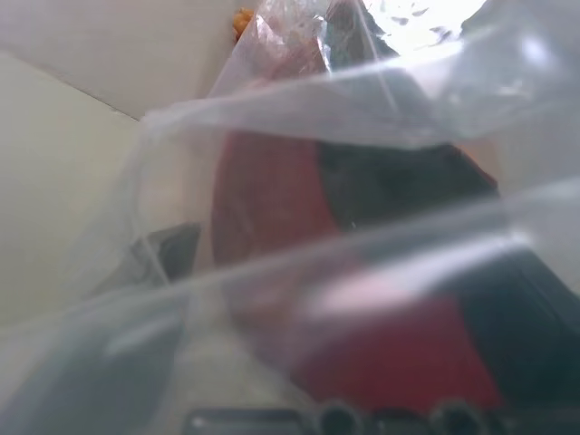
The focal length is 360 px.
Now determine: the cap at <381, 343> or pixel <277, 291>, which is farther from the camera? pixel <277, 291>
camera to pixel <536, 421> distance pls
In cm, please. 6.0
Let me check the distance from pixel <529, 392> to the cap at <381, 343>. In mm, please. 43
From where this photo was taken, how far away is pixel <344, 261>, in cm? 15.8
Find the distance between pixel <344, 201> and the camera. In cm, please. 17.4
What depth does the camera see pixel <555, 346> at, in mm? 113
